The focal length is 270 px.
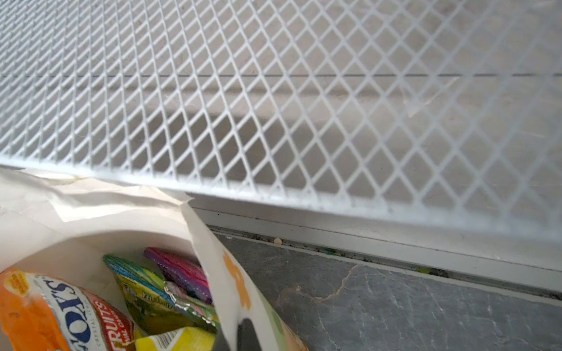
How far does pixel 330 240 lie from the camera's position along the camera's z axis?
1.143ft

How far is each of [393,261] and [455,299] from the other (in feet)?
0.211

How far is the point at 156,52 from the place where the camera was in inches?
3.58

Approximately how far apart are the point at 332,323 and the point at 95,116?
1.008 ft

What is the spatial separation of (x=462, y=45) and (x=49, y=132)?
0.122 m

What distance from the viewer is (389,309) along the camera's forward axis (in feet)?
1.027

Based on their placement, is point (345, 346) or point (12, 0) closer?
point (12, 0)

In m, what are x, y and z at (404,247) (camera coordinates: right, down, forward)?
(0.140, 0.079, 0.339)

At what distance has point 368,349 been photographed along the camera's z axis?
0.295 metres

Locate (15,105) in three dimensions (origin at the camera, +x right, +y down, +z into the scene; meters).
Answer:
(-0.098, -0.024, 0.085)

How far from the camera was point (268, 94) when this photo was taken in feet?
0.248

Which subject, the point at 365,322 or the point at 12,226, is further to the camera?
the point at 365,322

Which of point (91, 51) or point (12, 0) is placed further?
point (12, 0)

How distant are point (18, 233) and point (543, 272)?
0.461 metres

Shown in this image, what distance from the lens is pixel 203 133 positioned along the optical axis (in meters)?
0.071

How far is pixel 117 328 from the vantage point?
0.523ft

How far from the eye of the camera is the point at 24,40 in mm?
108

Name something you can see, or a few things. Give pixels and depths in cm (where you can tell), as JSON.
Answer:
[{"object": "orange packet", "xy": [66, 334], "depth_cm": 13.6}, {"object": "green packet", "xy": [153, 297], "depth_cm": 19.7}, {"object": "purple packet", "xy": [181, 273]}]
